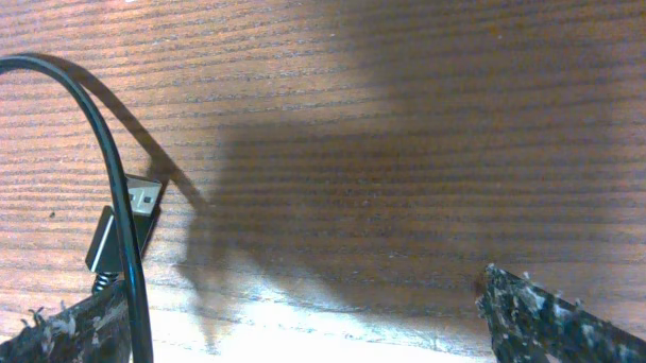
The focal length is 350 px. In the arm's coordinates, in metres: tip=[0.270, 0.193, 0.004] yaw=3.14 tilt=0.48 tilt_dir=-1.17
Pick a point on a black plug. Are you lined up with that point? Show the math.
Black plug: at (104, 260)
Going straight down, the gripper lands at: (312, 298)
Gap right in the picture: about -0.064 m
Gap up in the picture: about 0.012 m
Picture right, in the arm's axes = (cos(yaw), sin(yaw)) = (cos(3.14), sin(3.14)) = (-1.000, 0.002)
Picture up, in the arm's axes = (-sin(yaw), cos(yaw)) = (-0.002, -1.000)
Move = gap right * picture right + gap up * picture up = -0.064 * (-1.000, 0.002) + 0.012 * (-0.002, -1.000) = (0.064, -0.012) m
Target = tip + move = (0.270, 0.193) + (0.064, -0.012) = (0.334, 0.181) m
Length of the move = sqrt(0.064^2 + (-0.012)^2) = 0.065 m
Lined up (within 0.02 m)? 0.065 >= 0.02, so no
